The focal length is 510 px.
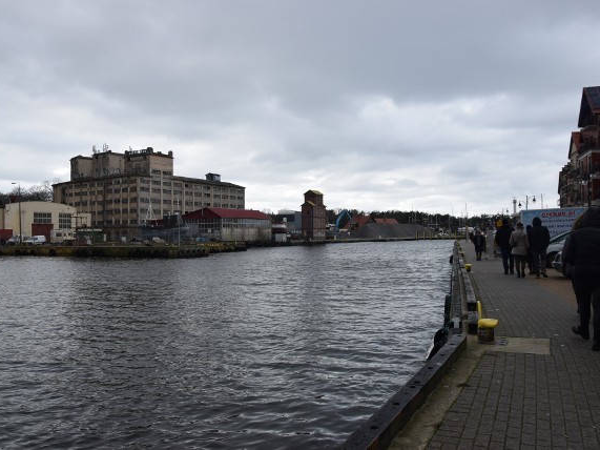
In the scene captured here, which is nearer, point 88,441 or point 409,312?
point 88,441

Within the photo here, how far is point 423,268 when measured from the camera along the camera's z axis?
43.8m

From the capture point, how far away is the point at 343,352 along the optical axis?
40.4 feet

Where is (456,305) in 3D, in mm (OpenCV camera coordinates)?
(3639, 1871, 11972)

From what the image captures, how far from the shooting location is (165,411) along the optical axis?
28.7ft

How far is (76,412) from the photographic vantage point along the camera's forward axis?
881cm

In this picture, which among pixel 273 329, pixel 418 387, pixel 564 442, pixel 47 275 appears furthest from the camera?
pixel 47 275

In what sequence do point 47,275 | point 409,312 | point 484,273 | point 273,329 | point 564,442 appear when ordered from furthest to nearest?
1. point 47,275
2. point 484,273
3. point 409,312
4. point 273,329
5. point 564,442

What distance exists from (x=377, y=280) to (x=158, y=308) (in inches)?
620

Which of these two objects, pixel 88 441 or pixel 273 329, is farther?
pixel 273 329

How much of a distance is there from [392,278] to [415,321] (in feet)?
57.6

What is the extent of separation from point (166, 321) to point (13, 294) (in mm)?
13469

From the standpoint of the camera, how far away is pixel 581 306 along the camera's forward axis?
850 cm

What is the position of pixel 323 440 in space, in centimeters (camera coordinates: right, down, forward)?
(33, 310, 742)

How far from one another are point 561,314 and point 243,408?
7.12 meters

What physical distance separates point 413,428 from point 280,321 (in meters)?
12.2

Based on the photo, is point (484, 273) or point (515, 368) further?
point (484, 273)

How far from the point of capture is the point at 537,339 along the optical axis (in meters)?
8.86

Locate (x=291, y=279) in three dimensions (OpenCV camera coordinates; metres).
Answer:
(-0.57, 3.65, 34.62)

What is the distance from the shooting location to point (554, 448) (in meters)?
4.54

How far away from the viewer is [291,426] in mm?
7960

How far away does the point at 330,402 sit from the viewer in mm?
8908

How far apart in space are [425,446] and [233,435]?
12.9 ft
